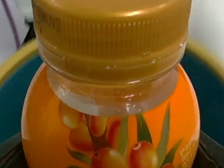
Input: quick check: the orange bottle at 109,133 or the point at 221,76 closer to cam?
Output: Should be the orange bottle at 109,133.
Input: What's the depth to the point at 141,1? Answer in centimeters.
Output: Depth: 6.5 cm.
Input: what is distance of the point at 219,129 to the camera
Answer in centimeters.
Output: Close to 28.9 cm.
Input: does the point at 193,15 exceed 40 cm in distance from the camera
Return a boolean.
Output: True
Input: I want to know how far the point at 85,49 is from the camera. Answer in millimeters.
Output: 67 mm from the camera.
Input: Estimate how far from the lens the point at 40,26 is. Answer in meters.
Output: 0.071 m, roughly.
